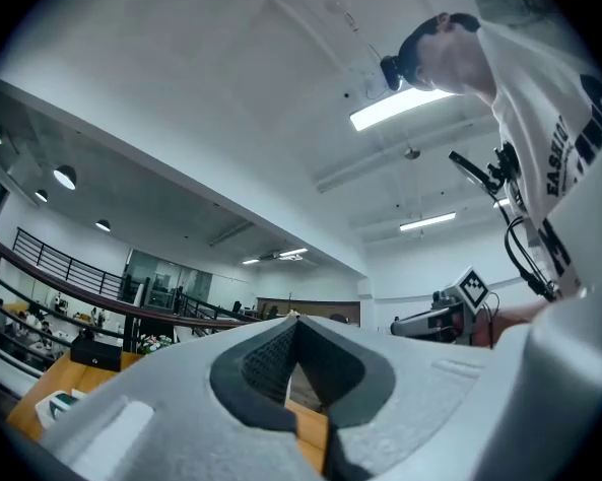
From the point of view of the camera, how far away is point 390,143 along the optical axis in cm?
206.9

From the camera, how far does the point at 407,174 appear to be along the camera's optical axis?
250.2 centimetres

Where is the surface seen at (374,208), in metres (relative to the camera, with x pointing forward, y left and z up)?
(3.546, -1.801, 0.792)

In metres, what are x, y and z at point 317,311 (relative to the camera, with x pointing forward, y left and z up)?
(5.052, -0.570, -2.465)

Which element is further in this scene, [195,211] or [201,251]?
[201,251]

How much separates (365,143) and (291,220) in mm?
1817

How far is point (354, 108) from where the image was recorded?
1.739 meters

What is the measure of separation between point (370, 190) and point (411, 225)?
3.994 ft

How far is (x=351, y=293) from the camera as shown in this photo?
15.303ft

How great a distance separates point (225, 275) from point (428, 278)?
684.7cm

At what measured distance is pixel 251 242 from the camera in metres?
5.681

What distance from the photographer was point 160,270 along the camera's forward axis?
15.789 ft

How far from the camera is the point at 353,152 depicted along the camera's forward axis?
242.2 centimetres

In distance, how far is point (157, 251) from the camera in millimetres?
4290

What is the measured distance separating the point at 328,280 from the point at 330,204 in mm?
2904

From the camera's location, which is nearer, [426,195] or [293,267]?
[426,195]

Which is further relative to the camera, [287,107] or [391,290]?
[391,290]
